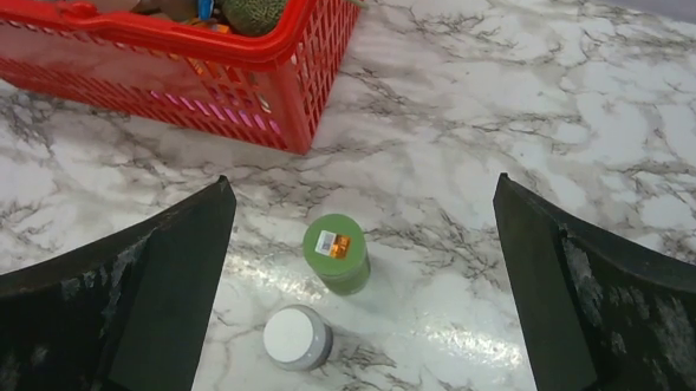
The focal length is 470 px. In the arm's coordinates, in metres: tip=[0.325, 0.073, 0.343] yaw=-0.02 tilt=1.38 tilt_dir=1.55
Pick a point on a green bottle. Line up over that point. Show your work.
Green bottle: at (336, 253)
Spot straight below the gripper: (384, 323)
Error right in the picture ≈ -0.035 m
Error up in the picture ≈ 0.039 m
Picture right, in the arm's axes = (cos(yaw), sin(yaw)) = (cos(-0.02), sin(-0.02)) = (1.000, -0.020)
Picture up, in the arm's axes = (-sin(yaw), cos(yaw)) = (0.020, 1.000)
Move = error right × picture right + error up × picture up = -0.035 × (1.000, -0.020) + 0.039 × (0.020, 1.000) = (-0.034, 0.040) m
New position = tip + move = (0.325, 0.073) + (-0.034, 0.040) = (0.291, 0.113) m
Distance to move = √((-0.034)² + 0.040²) = 0.052 m
Lined up before moving (within 0.02 m)? 0.052 ≥ 0.02, so no
